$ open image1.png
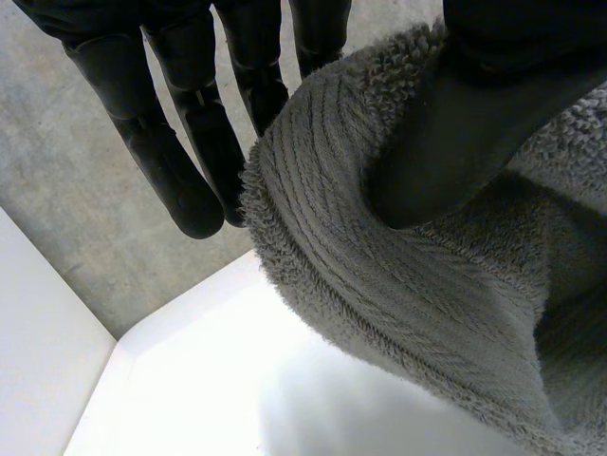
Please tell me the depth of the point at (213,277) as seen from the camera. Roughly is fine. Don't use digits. Sixty-four centimetres
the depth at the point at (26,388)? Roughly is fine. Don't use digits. Forty-one centimetres
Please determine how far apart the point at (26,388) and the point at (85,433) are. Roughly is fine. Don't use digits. Eight centimetres
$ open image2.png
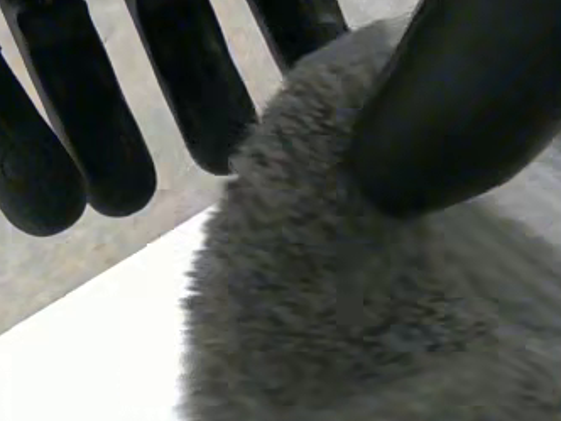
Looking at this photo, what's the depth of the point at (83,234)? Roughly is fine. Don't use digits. Forty-nine centimetres
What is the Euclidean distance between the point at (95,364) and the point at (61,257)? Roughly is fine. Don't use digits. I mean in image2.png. Sixteen centimetres
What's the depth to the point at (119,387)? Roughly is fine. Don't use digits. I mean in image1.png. Forty-six centimetres
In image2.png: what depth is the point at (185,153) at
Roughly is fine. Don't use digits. Fifty-one centimetres
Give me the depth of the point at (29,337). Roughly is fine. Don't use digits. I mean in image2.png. Forty-four centimetres
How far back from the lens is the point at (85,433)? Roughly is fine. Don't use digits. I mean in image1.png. Forty-one centimetres
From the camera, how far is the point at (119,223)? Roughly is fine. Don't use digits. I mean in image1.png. Sixty-one centimetres
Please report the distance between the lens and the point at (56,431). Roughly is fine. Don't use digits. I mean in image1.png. Forty-one centimetres
